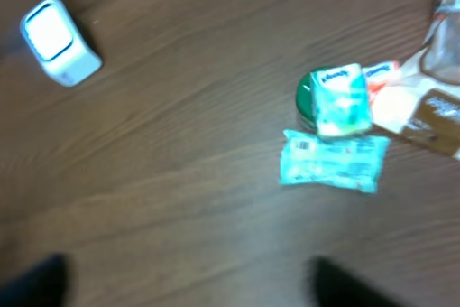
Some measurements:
- What's the sideways correction so the jaws line up with the brown packet near <447, 119> in cm?
- 30.2 cm to the right
- distance left right from fingers to the light blue packet near <330, 161> in cm?
- 18.0 cm to the right
- how far forward along the gripper's axis is the brown packet near <447, 119> relative to the finger tips
Report lengths in cm.
- 26.4 cm
- Please report the distance between the lens and the light blue packet near <330, 161>. Report lengths in cm.
- 38.5 cm
